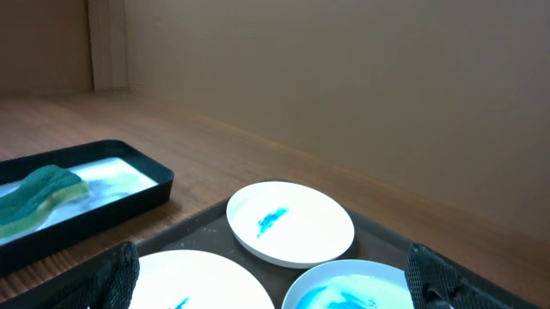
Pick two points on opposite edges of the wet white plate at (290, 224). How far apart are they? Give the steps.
Actual span ≈ 18.0 cm
Edge pixels: (227, 204), (350, 245)
Span in pixels = √((350 - 227)² + (245 - 204)²) = 130 px
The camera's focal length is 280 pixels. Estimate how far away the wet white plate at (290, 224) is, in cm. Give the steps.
Distance = focal length × actual span / span in pixels = 280 × 18.0 / 130 = 38.8 cm
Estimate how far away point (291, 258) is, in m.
0.352
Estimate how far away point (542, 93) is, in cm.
43.4
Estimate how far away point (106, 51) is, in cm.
89.5
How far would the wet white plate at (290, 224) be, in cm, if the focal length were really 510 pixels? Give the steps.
Distance = focal length × actual span / span in pixels = 510 × 18.0 / 130 = 70.6 cm
